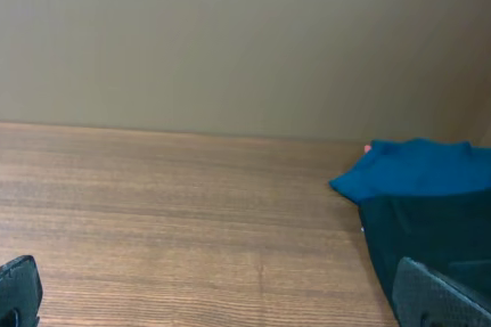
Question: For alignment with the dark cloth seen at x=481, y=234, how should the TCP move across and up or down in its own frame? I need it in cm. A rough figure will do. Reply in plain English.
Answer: Aligning the claw with the dark cloth seen at x=481, y=234 in the end effector's frame takes 27 centimeters right and 18 centimeters down.

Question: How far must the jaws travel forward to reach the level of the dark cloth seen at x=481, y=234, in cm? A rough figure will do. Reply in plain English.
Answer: The along-axis distance from the fingertips to the dark cloth seen at x=481, y=234 works out to 24 centimeters.

